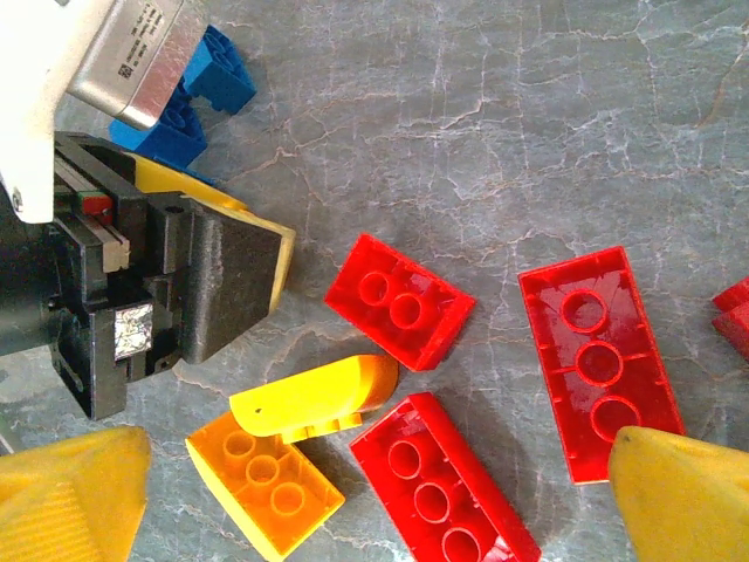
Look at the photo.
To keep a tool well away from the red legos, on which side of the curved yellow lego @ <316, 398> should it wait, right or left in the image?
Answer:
Left
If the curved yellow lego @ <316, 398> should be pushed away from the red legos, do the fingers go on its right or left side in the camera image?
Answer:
Right
